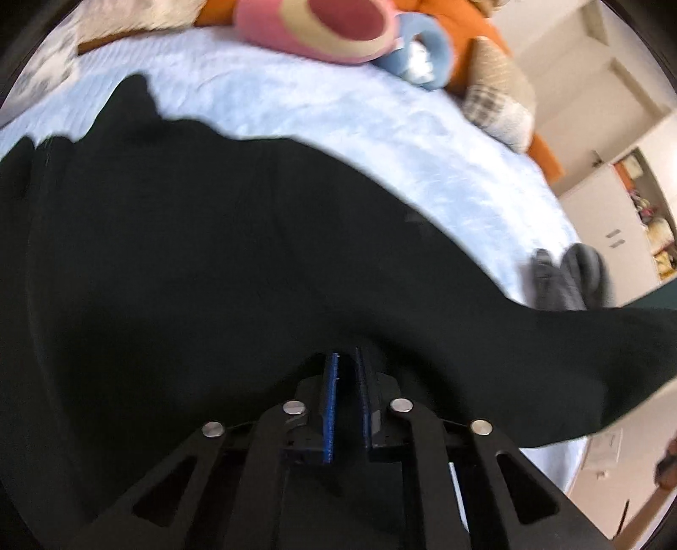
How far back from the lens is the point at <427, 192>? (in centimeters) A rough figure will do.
Estimated at 28 centimeters.
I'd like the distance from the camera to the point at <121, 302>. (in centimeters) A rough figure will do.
Roughly 10 centimeters from the viewpoint.
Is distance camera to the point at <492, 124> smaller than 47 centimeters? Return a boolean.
false
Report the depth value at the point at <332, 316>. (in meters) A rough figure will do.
0.14 meters from the camera.
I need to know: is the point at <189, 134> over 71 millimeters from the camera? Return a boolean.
true
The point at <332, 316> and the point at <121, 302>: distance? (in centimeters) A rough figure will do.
The distance is about 11 centimeters.
